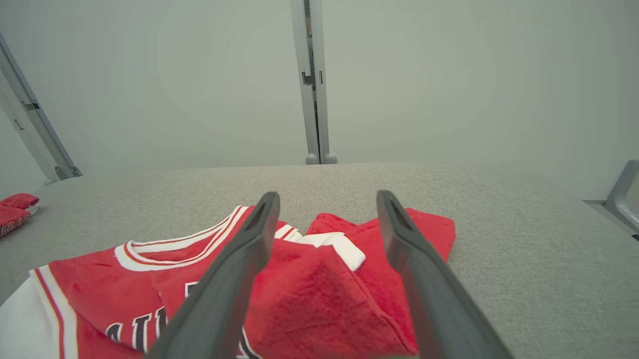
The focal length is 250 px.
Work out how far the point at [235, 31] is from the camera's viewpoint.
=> 0.689 meters
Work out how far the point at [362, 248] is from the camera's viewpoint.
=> 0.219 meters
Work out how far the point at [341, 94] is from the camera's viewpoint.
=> 0.751 meters
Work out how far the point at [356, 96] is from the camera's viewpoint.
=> 0.750 meters
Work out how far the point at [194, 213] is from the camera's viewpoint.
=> 0.358 meters
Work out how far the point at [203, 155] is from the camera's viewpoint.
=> 0.896 meters
